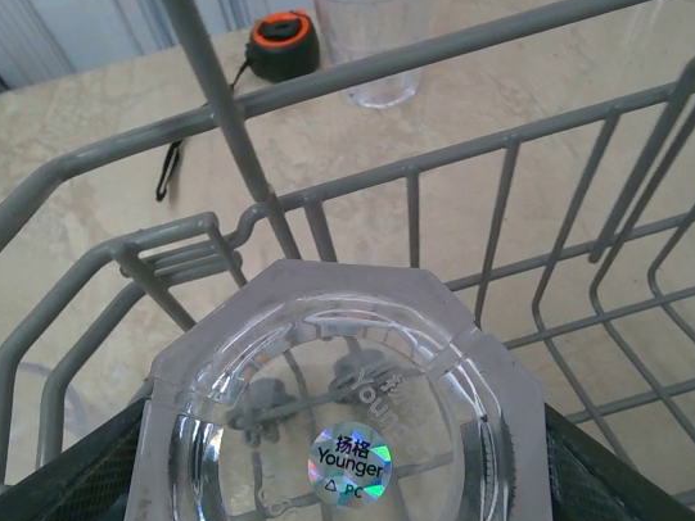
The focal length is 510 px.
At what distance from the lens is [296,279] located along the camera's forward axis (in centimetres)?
9.1

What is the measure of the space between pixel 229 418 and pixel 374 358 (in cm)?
2.6

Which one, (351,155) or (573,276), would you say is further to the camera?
(351,155)

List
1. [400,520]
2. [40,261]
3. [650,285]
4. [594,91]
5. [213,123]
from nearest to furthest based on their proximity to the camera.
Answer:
[400,520]
[213,123]
[650,285]
[40,261]
[594,91]

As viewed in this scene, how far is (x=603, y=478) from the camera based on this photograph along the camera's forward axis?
68 mm

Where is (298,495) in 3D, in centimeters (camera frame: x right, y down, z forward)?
(-0.8, 3.7, 7.9)

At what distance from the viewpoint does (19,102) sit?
1.445 feet

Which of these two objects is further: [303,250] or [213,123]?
[303,250]

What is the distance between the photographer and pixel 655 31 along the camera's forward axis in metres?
0.396

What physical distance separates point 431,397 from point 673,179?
31.3 cm

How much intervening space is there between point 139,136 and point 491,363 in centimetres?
7.7

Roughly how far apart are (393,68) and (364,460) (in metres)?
0.072

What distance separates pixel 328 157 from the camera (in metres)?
0.362

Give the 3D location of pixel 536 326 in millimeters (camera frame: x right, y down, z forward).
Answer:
(102, 36, 277)

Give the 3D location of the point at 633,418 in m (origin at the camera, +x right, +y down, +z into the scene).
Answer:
(0.138, 0.076, 0.246)

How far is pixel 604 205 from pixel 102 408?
320 mm

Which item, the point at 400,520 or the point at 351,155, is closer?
the point at 400,520

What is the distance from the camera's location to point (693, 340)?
0.864 ft

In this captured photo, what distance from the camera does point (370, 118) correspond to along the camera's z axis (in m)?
0.379

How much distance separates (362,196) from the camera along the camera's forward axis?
33.9 cm

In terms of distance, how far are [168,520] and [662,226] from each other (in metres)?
0.214

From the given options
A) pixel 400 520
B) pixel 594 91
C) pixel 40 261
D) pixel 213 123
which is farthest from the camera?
pixel 594 91

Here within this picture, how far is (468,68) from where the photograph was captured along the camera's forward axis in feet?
1.301
